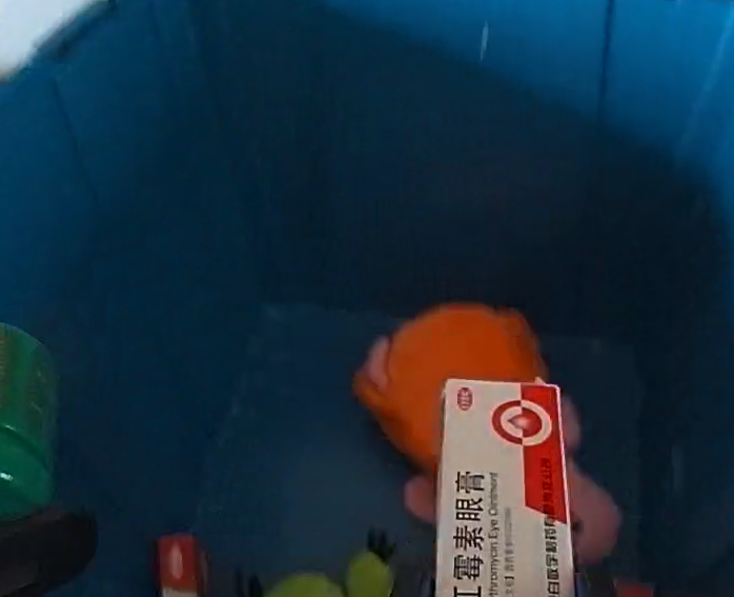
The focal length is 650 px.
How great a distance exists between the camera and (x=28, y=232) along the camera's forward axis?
26.8cm

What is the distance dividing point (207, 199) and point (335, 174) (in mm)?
85

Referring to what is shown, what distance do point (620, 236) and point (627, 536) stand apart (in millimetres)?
197

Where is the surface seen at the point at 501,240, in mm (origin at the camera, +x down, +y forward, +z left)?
(-39, 422, -87)

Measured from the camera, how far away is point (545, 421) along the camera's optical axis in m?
0.130

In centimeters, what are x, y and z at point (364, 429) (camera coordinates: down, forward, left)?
(9.1, 45.3, 0.3)

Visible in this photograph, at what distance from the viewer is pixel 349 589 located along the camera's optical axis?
1.099ft

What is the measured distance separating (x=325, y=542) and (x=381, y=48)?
0.304 m

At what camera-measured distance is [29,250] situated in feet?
0.885

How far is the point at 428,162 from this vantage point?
0.399 metres

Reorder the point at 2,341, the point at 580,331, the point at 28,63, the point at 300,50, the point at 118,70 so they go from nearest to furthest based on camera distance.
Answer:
the point at 2,341, the point at 28,63, the point at 118,70, the point at 300,50, the point at 580,331

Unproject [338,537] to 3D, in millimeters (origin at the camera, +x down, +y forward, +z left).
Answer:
(152, 401, 22)

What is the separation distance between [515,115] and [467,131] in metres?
0.031

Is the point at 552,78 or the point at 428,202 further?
the point at 428,202

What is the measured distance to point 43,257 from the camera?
10.98 inches

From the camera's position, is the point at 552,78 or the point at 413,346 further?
the point at 413,346

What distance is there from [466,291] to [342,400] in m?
0.120

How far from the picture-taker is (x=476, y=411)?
134mm

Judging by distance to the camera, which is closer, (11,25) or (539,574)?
(539,574)

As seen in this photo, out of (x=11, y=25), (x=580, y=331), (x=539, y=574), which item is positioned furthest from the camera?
(x=11, y=25)

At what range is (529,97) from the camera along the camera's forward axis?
348 millimetres

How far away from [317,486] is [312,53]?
278 mm

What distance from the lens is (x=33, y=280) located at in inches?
10.79
